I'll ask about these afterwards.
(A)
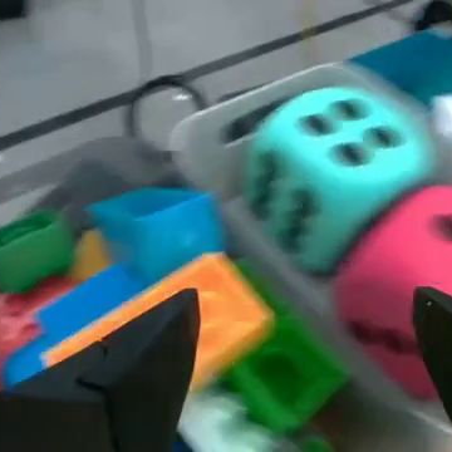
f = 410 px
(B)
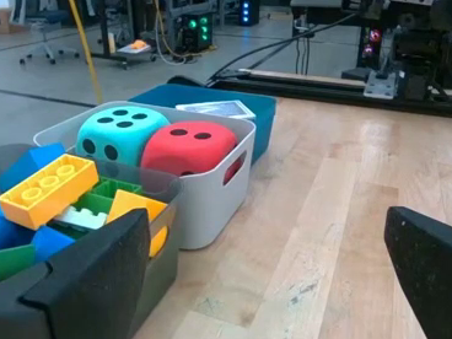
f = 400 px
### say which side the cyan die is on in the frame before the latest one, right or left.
Right

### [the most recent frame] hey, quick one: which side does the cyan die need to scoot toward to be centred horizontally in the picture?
Right

